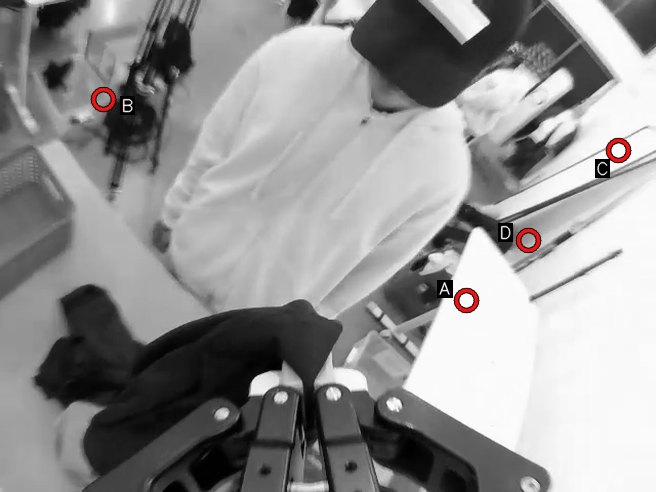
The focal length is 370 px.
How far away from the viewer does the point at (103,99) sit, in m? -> It's 1.74 meters away.
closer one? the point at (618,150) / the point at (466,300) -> It looks like the point at (466,300) is nearer.
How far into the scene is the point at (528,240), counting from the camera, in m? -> That's 3.19 meters.
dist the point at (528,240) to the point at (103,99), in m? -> 3.58 meters or so.
